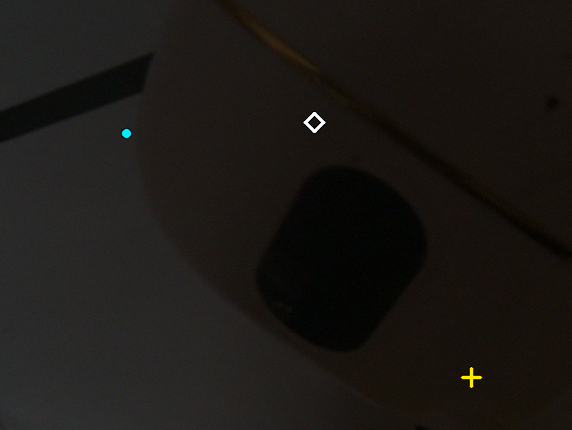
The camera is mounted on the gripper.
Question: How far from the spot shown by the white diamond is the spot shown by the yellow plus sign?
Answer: 0.027 metres

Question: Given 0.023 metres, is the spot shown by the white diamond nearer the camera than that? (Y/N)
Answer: N

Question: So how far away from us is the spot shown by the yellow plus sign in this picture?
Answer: 0.057 metres

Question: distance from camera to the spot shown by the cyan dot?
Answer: 0.093 metres

